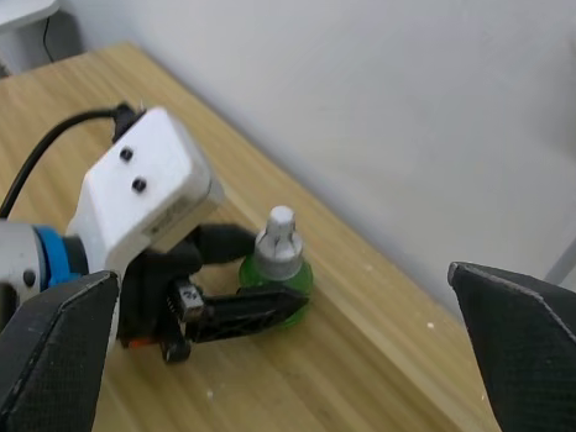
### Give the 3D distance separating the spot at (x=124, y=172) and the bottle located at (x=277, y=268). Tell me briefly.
Somewhere around 11.1cm.

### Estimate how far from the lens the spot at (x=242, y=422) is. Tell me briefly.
Roughly 23.6cm from the viewpoint.

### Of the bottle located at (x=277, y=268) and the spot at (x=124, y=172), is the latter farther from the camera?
No.

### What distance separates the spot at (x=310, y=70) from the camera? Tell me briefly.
Somewhere near 35.2cm.

